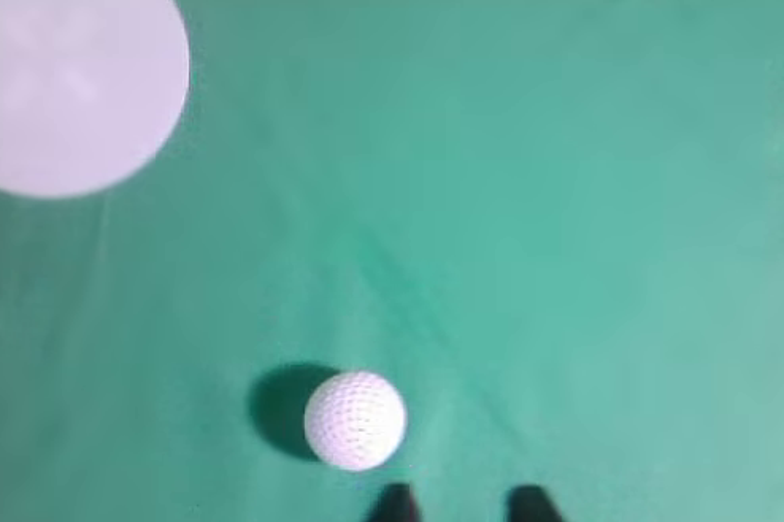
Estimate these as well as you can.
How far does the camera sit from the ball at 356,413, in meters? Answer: About 0.311 m from the camera.
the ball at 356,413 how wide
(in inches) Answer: Close to 1.6 in.
